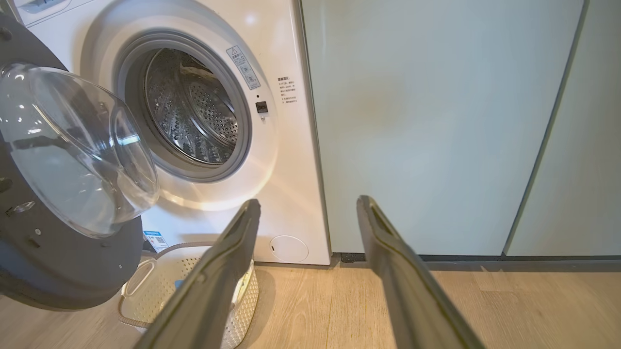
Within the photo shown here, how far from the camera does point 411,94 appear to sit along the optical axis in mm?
417

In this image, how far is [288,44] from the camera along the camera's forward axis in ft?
1.337

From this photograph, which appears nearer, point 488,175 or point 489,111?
point 489,111

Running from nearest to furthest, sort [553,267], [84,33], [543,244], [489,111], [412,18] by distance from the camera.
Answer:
1. [412,18]
2. [489,111]
3. [84,33]
4. [543,244]
5. [553,267]

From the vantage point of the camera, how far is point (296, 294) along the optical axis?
0.648 metres

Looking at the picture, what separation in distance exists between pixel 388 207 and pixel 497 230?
0.249m

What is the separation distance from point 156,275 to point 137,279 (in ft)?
0.178

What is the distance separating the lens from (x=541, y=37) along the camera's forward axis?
0.343 meters

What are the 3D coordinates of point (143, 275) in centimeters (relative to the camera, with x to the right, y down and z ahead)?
(-41.9, 25.9, 59.1)

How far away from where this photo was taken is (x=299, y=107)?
461 mm

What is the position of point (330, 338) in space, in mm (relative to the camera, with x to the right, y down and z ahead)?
(47, 379, 540)

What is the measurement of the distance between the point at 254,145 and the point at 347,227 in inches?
11.82

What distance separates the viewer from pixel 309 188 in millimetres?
554

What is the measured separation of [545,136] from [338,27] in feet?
1.362

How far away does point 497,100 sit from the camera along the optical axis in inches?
15.69

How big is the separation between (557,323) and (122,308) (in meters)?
0.956

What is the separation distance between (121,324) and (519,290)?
41.40 inches

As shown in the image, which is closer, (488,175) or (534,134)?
(534,134)

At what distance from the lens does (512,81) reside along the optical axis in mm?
380

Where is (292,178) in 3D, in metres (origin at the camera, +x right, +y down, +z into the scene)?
(-0.038, 0.012, 0.548)

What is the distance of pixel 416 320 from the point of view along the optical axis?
0.061 metres

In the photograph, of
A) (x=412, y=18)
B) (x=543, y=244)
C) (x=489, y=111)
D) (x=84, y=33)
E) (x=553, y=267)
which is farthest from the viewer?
(x=553, y=267)

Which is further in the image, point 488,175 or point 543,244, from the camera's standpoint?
point 543,244
